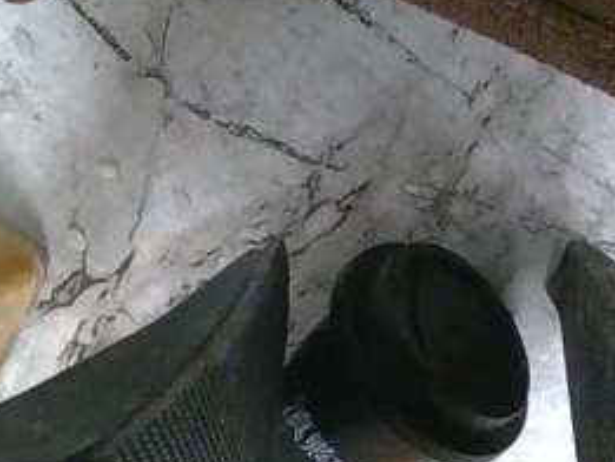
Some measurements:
[request] How far is the point at (104, 293) from me, looking through this camera (cm)?
[reply] 18.1 centimeters
[request] How far is the point at (298, 284) from me, looking through this camera (cm)?
[reply] 16.7 centimeters
[request] How far is the point at (135, 411) from me, looking through this camera (cm)?
[reply] 8.7 centimeters
[request] How far is the point at (250, 166) from me, looking through this camera (cm)?
[reply] 16.5 centimeters
[request] How far is the point at (180, 149) from me, looking through this camera (cm)?
[reply] 16.9 centimeters
[request] How far is the point at (448, 333) from me, looking through this camera (cm)?
[reply] 13.9 centimeters
[request] Q: distance between the point at (323, 286) and the point at (298, 284) (cm)?
[reply] 0.5 centimeters
[request] Report the depth value at the point at (323, 286). Measure in cm.
[reply] 16.6 centimeters
